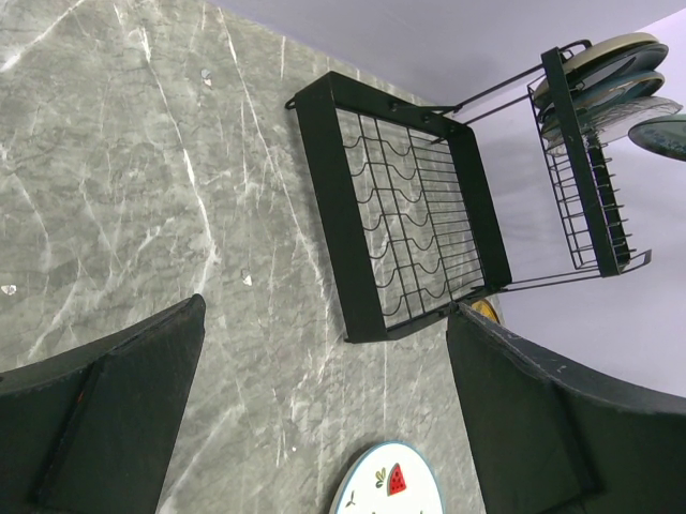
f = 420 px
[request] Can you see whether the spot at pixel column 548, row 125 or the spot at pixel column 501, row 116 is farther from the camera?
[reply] spot at pixel column 501, row 116
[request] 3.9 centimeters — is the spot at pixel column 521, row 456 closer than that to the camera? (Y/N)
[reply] N
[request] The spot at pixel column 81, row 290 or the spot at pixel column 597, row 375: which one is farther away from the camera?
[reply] spot at pixel column 81, row 290
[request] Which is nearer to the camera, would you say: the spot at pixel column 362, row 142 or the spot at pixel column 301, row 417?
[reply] spot at pixel column 301, row 417
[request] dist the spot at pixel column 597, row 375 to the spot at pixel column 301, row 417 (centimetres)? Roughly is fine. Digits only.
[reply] 35
